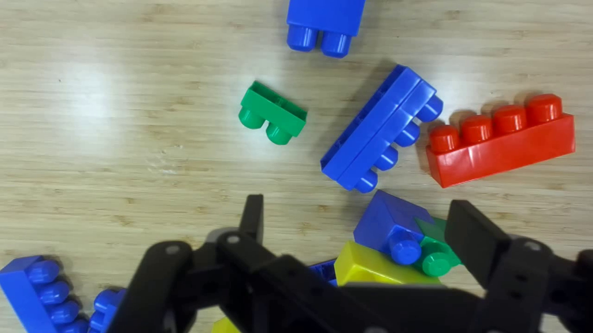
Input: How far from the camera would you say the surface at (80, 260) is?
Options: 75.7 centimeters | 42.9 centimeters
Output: 42.9 centimeters
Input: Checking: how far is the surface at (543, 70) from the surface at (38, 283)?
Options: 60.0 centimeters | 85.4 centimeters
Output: 60.0 centimeters
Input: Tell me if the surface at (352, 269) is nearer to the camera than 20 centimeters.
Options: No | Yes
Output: No
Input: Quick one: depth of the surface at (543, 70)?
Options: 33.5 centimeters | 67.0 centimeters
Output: 33.5 centimeters
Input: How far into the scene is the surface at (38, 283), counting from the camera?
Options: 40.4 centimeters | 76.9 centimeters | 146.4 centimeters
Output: 40.4 centimeters
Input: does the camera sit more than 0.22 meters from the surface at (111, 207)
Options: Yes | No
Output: Yes
